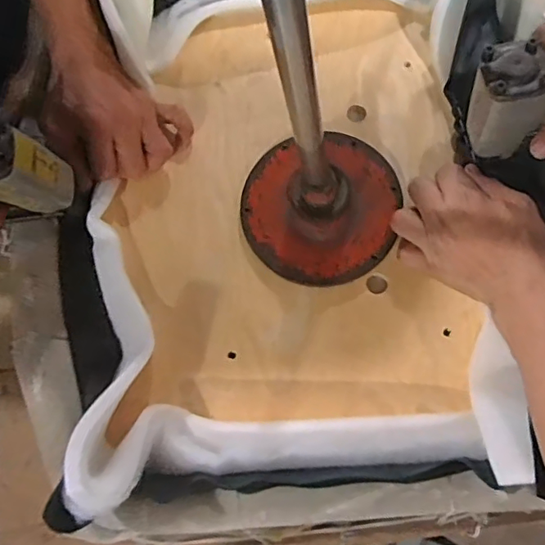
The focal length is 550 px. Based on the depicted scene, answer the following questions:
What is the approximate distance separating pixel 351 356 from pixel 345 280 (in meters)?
0.068

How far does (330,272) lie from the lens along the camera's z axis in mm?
487

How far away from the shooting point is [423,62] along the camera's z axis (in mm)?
532

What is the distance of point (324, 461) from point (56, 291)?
0.916ft

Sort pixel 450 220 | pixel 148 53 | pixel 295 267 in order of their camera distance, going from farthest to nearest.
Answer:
pixel 148 53
pixel 295 267
pixel 450 220

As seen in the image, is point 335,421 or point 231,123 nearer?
point 335,421

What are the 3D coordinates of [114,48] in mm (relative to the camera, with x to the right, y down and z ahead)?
(-147, -212, 538)

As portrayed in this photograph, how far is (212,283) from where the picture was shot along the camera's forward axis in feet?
1.683

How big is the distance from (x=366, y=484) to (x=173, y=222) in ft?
0.939

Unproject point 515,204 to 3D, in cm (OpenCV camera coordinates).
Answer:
(19.6, -5.4, 41.9)

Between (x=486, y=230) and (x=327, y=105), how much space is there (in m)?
0.205

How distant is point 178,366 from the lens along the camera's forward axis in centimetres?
50.5

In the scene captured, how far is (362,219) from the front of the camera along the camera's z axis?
495 millimetres

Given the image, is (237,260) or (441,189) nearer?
(441,189)

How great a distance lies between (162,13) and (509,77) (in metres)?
0.348

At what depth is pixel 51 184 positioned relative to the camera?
44.4 centimetres

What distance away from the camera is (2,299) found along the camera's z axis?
59.1 cm

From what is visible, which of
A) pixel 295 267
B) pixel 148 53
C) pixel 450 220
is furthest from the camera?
pixel 148 53

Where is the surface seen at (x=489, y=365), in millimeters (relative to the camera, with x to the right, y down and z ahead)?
(185, 79, 449)

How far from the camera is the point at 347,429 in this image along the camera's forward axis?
1.481 feet

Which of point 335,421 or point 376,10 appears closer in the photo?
point 335,421

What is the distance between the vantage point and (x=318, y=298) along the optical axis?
19.47 inches

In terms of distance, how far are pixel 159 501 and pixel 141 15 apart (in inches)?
16.76
